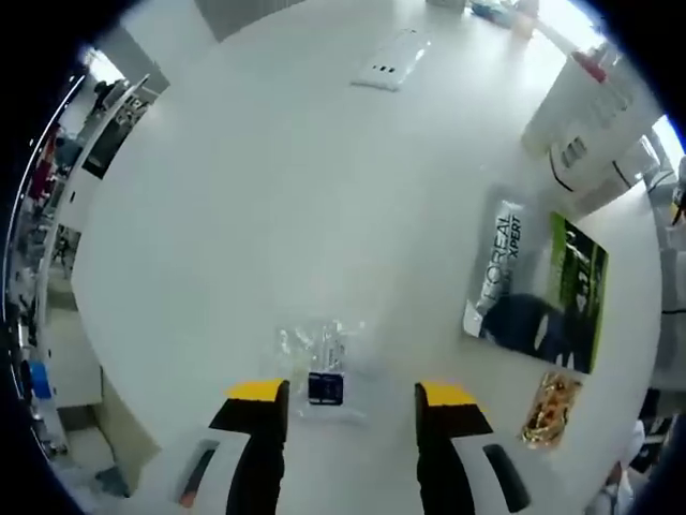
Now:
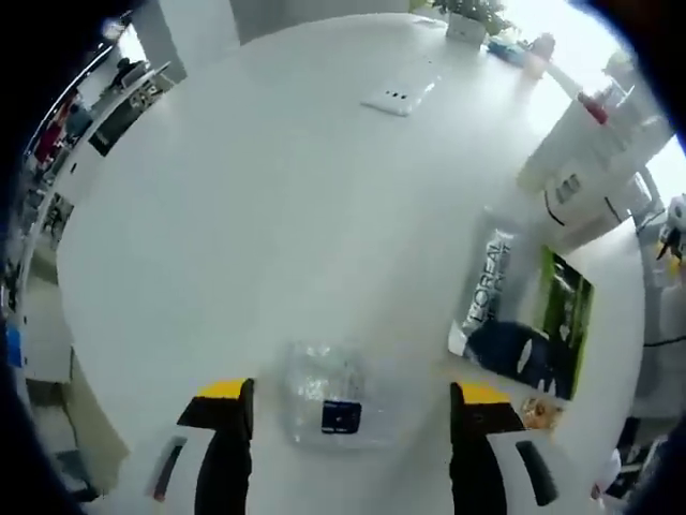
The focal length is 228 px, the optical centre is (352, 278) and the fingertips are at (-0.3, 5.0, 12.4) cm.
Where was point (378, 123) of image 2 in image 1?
[370, 100]
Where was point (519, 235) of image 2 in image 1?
[527, 205]
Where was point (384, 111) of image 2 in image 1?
[374, 86]
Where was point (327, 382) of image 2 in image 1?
[311, 354]
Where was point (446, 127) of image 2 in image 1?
[440, 96]
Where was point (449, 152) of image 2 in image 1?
[444, 120]
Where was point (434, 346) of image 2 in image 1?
[449, 327]
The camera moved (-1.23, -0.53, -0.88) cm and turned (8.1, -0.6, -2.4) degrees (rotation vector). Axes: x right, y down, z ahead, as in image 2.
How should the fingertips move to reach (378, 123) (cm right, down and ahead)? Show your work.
Match in image 1: (370, 100)
Lens distortion: too large to triangulate
Depth by eye ≈ 18.5 cm
Right of the camera ≈ 2.6 cm
Down from the camera ≈ -15.1 cm
From the fingertips = (right, down, depth) - fingertips = (2.6, -15.1, 18.5) - (-0.3, 5.0, 12.4) = (2.9, -20.1, 6.1) cm
If I closed now, would that point be between the fingertips? no
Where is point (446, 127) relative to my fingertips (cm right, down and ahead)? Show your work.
Match in image 1: (440, 96)
Lens distortion: too large to triangulate
Depth by eye ≈ 17.9 cm
Right of the camera ≈ 9.5 cm
Down from the camera ≈ -15.3 cm
From the fingertips = (right, down, depth) - fingertips = (9.5, -15.3, 17.9) - (-0.3, 5.0, 12.4) = (9.8, -20.3, 5.5) cm
If I closed now, would that point be between the fingertips? no
